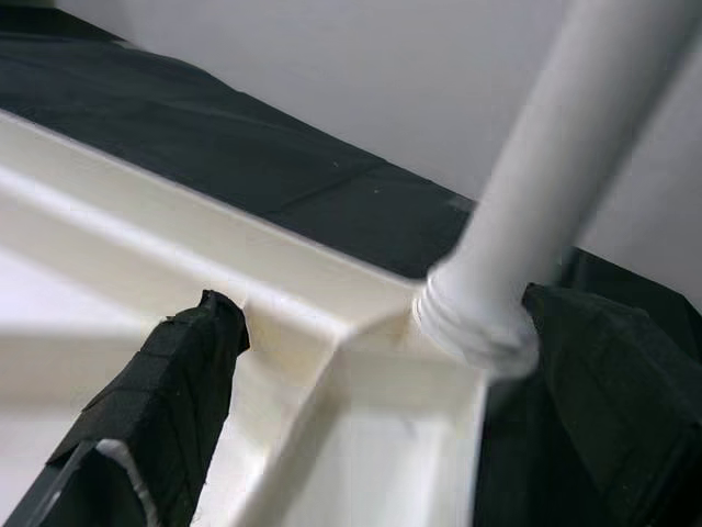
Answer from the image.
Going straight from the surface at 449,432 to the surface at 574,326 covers 15.0 centimetres.
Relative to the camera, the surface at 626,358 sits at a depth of 7.1 centimetres.
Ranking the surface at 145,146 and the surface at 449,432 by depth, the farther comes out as the surface at 145,146.
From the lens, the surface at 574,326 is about 8.6 centimetres away.
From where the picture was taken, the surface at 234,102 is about 61.2 centimetres away.
